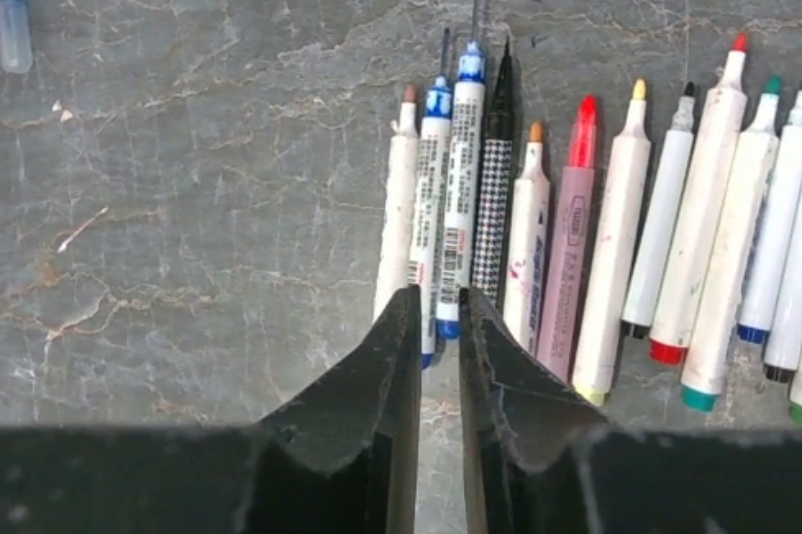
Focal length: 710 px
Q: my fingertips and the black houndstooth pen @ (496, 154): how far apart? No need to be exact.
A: Around 11 cm to the black houndstooth pen @ (496, 154).
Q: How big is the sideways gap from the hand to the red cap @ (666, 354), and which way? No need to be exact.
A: It's 7 cm right.
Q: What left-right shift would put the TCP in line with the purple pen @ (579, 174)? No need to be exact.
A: It's 5 cm right.
